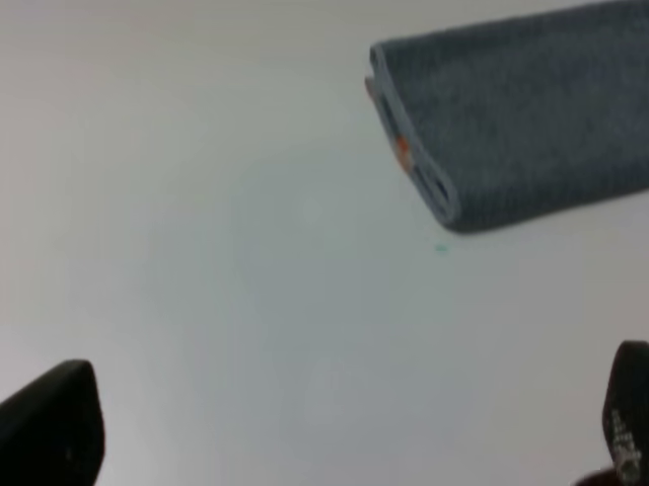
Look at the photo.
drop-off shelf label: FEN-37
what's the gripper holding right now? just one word nothing
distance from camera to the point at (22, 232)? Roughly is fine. 42 cm or so.
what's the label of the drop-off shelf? it's FEN-37
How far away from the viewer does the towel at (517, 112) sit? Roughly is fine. It's 48 cm away.
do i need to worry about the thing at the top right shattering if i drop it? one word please no
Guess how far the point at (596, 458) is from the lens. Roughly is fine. It's 35 cm away.
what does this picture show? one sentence a folded dark grey-blue cloth lies on a plain pale surface, with black gripper fingertips at the bottom corners.
